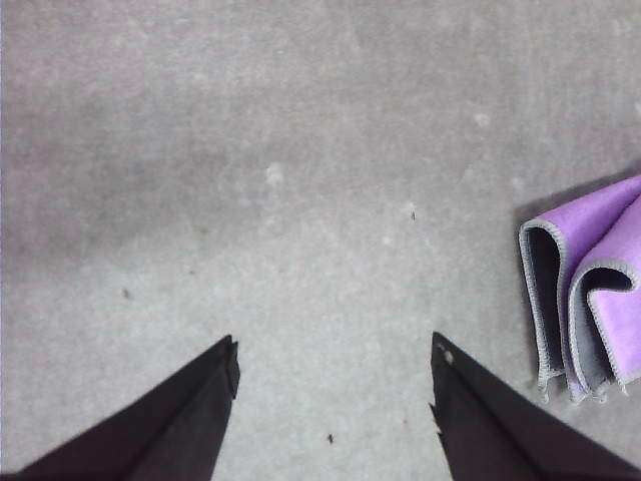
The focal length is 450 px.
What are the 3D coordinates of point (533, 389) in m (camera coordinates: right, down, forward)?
(0.125, 0.093, 0.286)

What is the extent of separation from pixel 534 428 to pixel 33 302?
0.647 feet

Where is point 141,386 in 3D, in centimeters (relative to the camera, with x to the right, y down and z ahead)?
(-8.7, 6.7, 20.8)

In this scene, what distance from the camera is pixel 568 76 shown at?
28.8cm

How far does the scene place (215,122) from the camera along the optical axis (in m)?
0.217

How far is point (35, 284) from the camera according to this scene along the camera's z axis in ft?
0.634

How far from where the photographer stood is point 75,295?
0.198m

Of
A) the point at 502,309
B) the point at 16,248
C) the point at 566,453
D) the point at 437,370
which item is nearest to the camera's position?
the point at 566,453

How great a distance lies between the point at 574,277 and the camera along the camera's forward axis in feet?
0.823

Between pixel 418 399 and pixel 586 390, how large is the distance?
0.110 metres

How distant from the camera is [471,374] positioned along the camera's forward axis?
0.103 meters

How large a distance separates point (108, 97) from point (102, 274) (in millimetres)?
78

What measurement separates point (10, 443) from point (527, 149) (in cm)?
30.4

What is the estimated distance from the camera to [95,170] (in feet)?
0.656

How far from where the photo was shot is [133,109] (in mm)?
205

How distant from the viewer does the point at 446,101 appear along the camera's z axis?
0.849 feet

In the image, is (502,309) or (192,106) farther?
(502,309)

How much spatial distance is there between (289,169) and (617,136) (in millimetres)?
226

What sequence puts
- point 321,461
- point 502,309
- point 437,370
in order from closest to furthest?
point 437,370 → point 321,461 → point 502,309

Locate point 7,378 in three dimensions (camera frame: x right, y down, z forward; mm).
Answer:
(-136, 58, 190)

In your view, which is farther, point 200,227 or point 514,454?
point 200,227

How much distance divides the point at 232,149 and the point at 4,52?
0.326 ft

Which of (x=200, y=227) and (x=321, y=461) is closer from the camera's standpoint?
(x=200, y=227)
